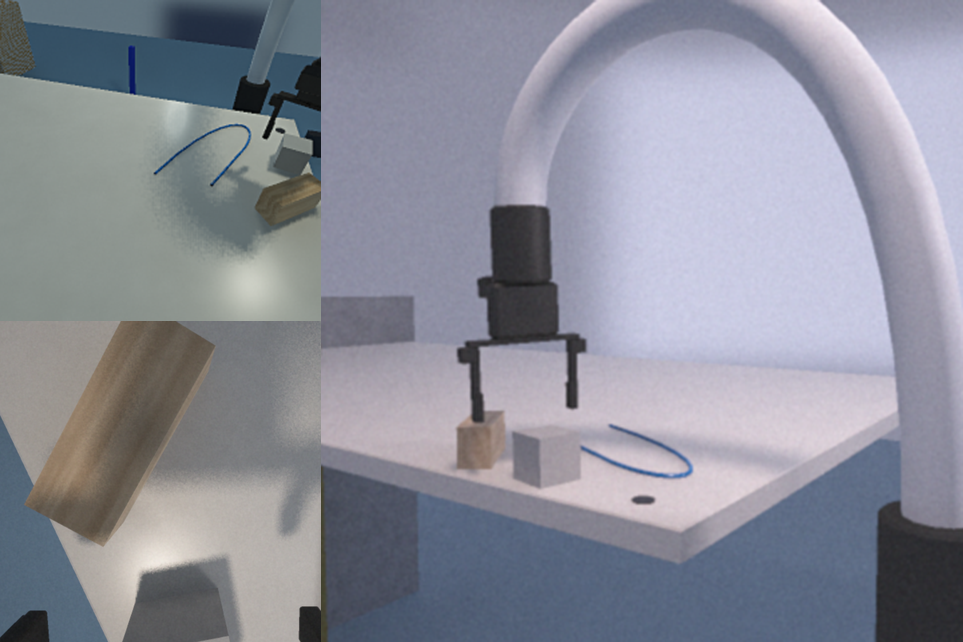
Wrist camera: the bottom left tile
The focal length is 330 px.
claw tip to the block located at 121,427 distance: 8 cm
